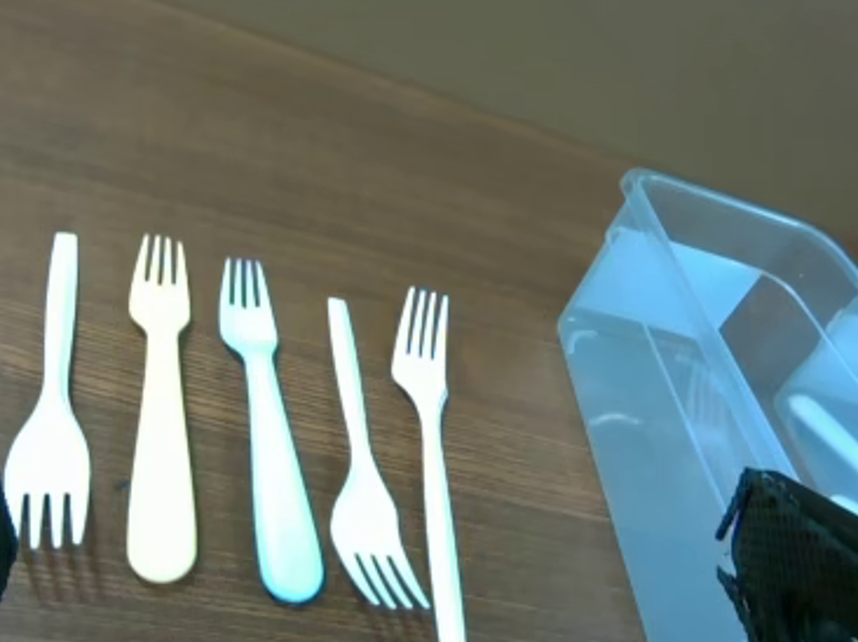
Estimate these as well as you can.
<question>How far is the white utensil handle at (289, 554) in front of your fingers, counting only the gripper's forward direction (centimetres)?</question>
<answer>Approximately 11.5 cm</answer>
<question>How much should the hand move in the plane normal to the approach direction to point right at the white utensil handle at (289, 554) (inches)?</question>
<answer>1.2 in left / 5.5 in down</answer>
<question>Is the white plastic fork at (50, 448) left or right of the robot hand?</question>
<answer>Left</answer>
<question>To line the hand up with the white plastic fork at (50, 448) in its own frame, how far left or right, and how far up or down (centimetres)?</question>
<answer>11.1 cm left / 10.6 cm down</answer>
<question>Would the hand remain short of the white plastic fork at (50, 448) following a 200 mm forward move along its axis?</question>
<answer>No</answer>
